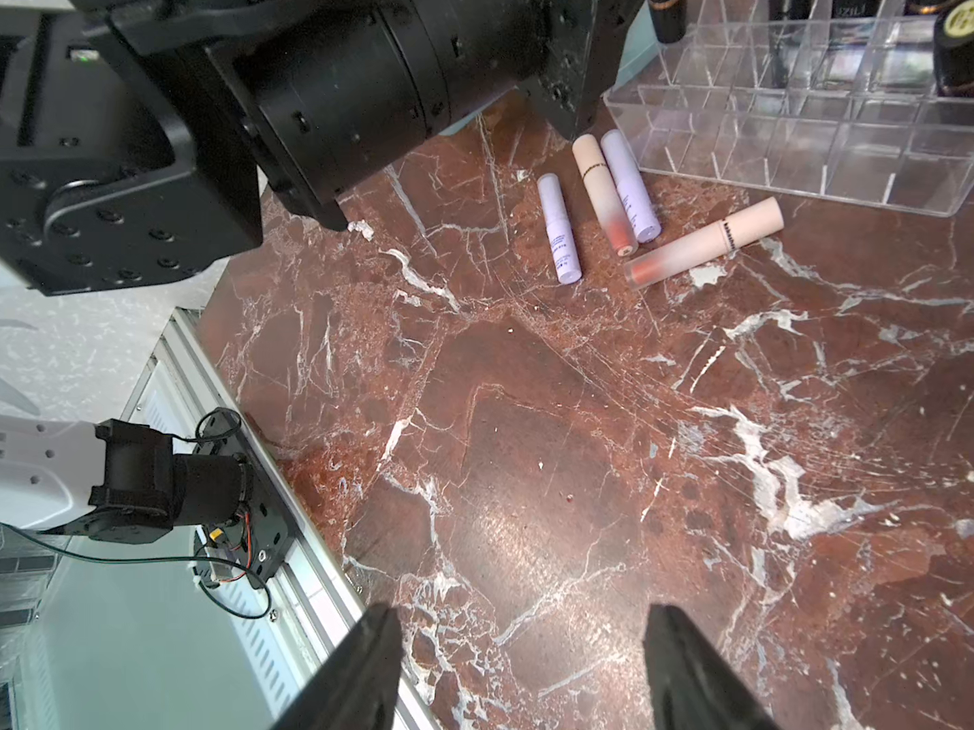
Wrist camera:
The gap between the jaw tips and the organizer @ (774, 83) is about 31.7cm.
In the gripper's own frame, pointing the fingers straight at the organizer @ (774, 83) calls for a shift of 15.2cm to the right and 10.4cm up.
